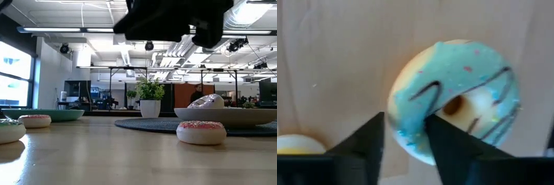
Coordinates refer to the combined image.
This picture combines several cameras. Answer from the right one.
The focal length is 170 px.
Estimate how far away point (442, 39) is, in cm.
12.7
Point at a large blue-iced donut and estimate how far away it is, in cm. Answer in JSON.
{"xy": [464, 90], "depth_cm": 9.7}
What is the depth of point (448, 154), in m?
0.077
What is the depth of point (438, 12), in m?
0.121
